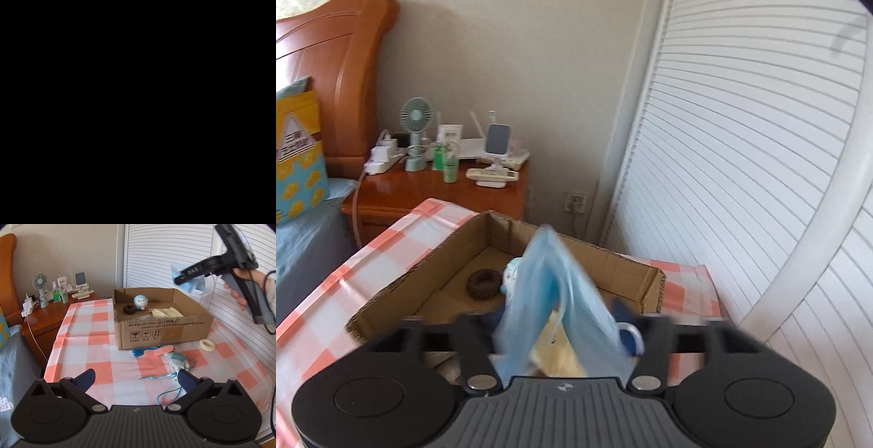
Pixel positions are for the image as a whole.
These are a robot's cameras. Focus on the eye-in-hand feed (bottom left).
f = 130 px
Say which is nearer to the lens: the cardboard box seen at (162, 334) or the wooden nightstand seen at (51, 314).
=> The cardboard box.
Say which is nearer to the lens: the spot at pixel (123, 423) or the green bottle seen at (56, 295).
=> The spot at pixel (123, 423).
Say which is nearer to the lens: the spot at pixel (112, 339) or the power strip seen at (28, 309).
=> The spot at pixel (112, 339).
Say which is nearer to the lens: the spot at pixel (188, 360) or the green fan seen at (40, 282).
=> The spot at pixel (188, 360).
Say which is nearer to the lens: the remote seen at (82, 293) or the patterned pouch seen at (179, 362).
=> The patterned pouch.
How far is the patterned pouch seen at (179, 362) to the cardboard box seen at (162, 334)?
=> About 7.6cm.
